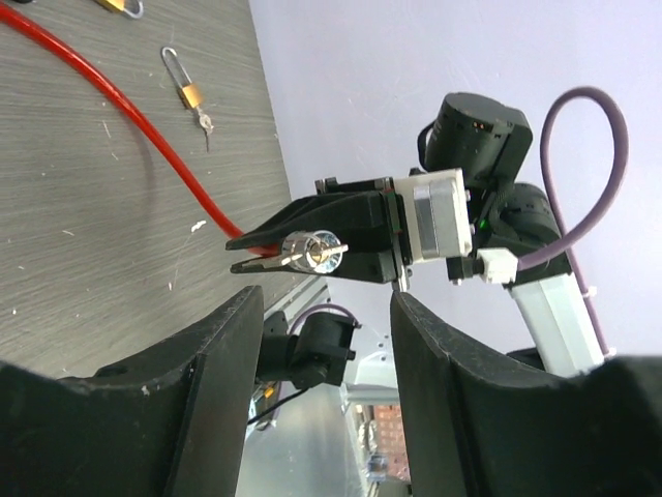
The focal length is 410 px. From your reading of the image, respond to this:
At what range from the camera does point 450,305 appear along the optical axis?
31.02 inches

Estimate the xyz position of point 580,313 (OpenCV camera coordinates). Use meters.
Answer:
(0.229, 0.057, 0.368)

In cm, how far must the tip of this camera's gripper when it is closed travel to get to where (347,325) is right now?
37.8

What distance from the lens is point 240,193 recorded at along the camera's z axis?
0.600 metres

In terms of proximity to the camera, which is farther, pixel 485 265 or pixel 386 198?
pixel 386 198

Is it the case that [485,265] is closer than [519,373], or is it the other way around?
[519,373]

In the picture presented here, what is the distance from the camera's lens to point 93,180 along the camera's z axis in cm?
37.1

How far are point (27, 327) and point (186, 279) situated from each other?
18.1 centimetres

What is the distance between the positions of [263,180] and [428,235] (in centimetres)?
48.5

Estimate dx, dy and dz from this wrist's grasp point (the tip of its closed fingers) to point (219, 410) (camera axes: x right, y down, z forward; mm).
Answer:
(-22, 18, -61)

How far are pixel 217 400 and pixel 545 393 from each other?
0.067m

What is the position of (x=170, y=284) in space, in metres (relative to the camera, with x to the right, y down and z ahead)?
(-0.178, 0.037, 0.446)

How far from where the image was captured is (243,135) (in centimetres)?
62.7

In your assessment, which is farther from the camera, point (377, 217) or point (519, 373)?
point (377, 217)

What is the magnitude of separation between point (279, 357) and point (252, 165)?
0.997 feet

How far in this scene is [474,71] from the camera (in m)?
0.669

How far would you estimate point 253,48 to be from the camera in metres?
0.697

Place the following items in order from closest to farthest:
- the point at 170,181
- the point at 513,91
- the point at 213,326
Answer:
the point at 213,326
the point at 170,181
the point at 513,91

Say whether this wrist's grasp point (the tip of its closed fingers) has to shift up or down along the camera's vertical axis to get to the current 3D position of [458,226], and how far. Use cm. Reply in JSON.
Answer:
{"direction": "up", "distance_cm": 3.0}

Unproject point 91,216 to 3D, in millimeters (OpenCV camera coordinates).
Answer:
(-218, -30, 365)

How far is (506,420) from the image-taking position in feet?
0.171

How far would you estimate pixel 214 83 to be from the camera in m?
0.574

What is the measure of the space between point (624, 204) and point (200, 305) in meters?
0.670

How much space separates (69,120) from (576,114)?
2.273ft

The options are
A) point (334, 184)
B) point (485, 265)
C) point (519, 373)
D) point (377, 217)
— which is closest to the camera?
point (519, 373)

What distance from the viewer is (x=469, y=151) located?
29.7 centimetres

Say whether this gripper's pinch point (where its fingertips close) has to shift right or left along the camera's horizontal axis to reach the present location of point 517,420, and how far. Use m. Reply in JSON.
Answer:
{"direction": "right", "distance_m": 0.026}
